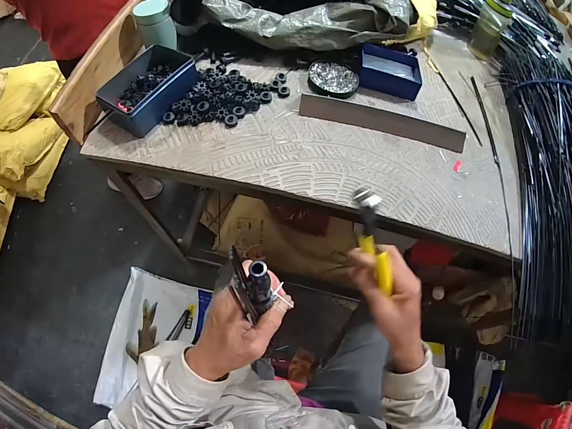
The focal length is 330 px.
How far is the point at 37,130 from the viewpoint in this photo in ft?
3.52

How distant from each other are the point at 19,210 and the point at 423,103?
157.6 centimetres

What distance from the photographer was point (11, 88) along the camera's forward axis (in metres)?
1.05

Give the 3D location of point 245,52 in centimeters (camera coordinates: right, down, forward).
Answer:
(-6.1, -29.6, 55.2)

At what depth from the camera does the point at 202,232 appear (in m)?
1.11

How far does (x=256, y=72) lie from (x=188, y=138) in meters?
0.17

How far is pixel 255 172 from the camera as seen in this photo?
45.5 cm

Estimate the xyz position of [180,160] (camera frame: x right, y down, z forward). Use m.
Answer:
(-0.148, -0.079, 0.453)

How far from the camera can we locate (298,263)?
42.79 inches

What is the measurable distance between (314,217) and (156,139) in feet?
2.19

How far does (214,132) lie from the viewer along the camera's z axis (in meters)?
0.48

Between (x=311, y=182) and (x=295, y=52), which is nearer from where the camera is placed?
(x=311, y=182)

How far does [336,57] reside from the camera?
1.731 ft

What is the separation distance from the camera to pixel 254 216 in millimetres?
1078

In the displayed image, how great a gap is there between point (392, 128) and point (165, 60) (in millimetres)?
382

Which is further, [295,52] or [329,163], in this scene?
[295,52]

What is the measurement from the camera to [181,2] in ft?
1.66

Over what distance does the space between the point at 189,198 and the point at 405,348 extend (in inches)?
43.60

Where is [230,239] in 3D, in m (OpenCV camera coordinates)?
(-0.181, 0.081, 1.072)

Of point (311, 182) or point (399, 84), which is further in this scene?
point (399, 84)

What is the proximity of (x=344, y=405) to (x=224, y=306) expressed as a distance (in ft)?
1.26
